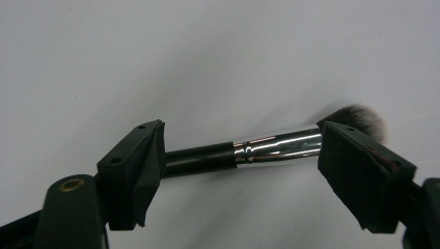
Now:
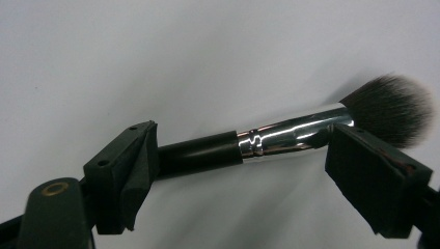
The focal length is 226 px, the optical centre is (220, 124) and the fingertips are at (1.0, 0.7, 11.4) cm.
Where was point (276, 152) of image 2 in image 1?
[264, 161]
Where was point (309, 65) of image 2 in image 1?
[295, 91]
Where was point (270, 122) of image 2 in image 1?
[260, 137]
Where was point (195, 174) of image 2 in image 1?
[197, 176]
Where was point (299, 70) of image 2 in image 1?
[286, 94]
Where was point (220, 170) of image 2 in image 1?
[218, 173]
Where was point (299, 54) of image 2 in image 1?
[287, 81]
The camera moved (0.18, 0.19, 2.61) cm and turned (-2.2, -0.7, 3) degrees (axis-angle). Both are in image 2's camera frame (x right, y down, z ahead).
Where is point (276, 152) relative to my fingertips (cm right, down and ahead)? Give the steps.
Match in image 1: (264, 161)
Lens distortion: small
Without the rotation = (264, 161) rotated by (2.2, 0.7, -3) degrees = (268, 150)
Parallax in x = 268 - 276 = -8 px, too small to triangulate
Depth ≈ 10.5 cm
Right of the camera = (x - centre x) · depth / focal length = (276 - 220) · 10.5 / 226 = 2.6 cm
Down from the camera = (y - centre y) · depth / focal length = (152 - 124) · 10.5 / 226 = 1.3 cm
From the fingertips = (right, down, depth) - fingertips = (2.6, 1.3, 10.5) - (1.0, 0.7, 11.4) = (1.6, 0.6, -0.9) cm
Between the fingers? yes
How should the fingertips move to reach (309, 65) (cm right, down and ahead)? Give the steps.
Match in image 1: (295, 91)
Lens distortion: small
Without the rotation = (295, 91) rotated by (2.2, 0.7, -3) degrees = (297, 78)
Parallax in y = 78 - 65 = 13 px
Pixels from centre = 78 - 124 = -46 px
Depth = (focal length · move down - pixels from centre · move ahead) / parallax = (226 · 0.19 - (-46) · 2.61) / 13 = (42.94 - (-120.06)) / 13 = 163 / 13 = 12.5 cm
Right of the camera = (x - centre x) · depth / focal length = (309 - 220) · 12.5 / 226 = 4.9 cm
Down from the camera = (y - centre y) · depth / focal length = (65 - 124) · 12.5 / 226 = -3.3 cm
From the fingertips = (right, down, depth) - fingertips = (4.9, -3.3, 12.5) - (1.0, 0.7, 11.4) = (3.9, -4.0, 1.1) cm
Between the fingers? no
